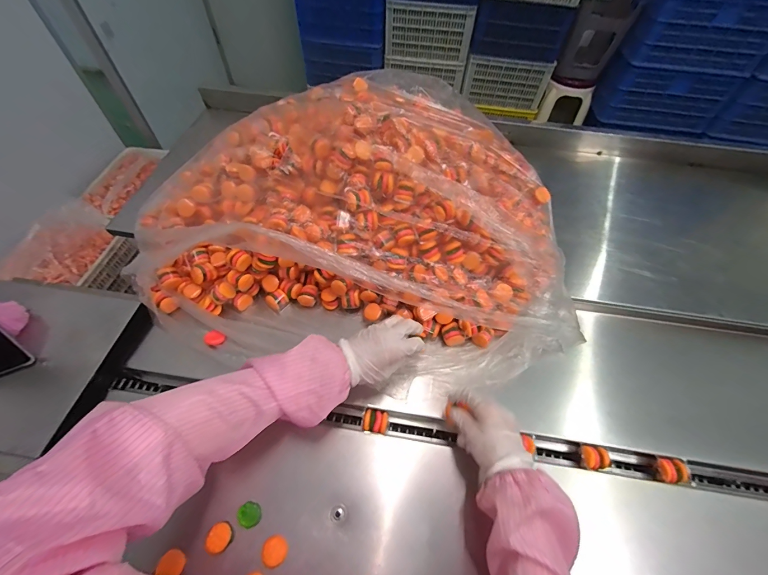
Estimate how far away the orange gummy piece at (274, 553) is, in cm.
38.0
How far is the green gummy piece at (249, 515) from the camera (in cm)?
40.1
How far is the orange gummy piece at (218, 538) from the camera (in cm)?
38.2
